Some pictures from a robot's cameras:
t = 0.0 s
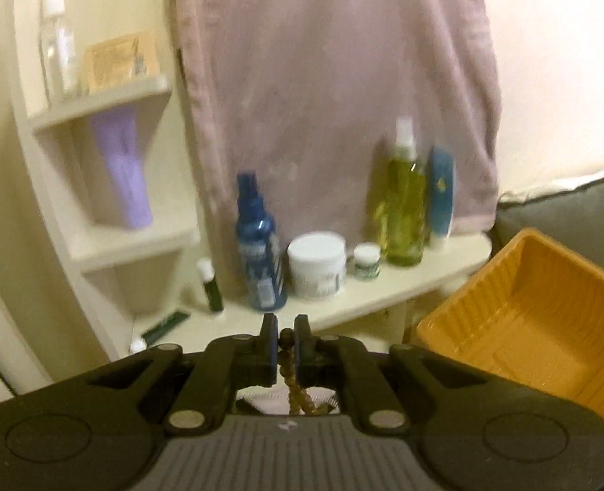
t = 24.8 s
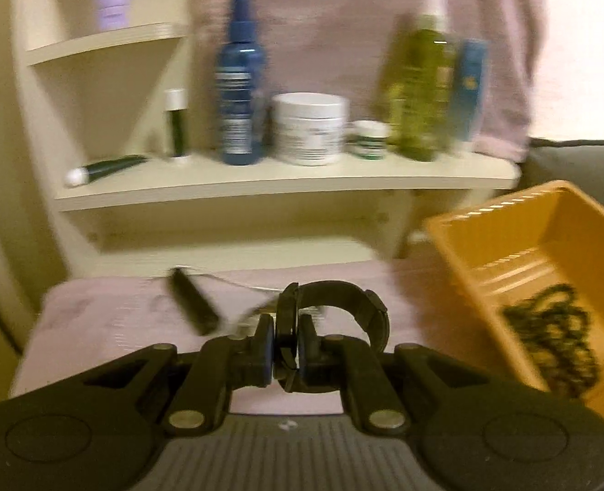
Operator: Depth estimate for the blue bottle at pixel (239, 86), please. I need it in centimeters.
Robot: 24.6 cm
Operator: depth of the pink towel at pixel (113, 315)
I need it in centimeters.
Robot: 25.1 cm
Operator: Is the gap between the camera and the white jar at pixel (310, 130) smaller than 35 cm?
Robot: yes
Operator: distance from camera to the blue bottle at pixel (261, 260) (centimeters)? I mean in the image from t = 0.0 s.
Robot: 33.1 cm
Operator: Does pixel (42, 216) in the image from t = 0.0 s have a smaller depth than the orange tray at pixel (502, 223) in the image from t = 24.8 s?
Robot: yes
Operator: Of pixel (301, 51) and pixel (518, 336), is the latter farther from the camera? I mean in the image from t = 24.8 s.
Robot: no
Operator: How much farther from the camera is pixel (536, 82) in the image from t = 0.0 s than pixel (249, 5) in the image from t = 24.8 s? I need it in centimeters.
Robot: 25.2 cm
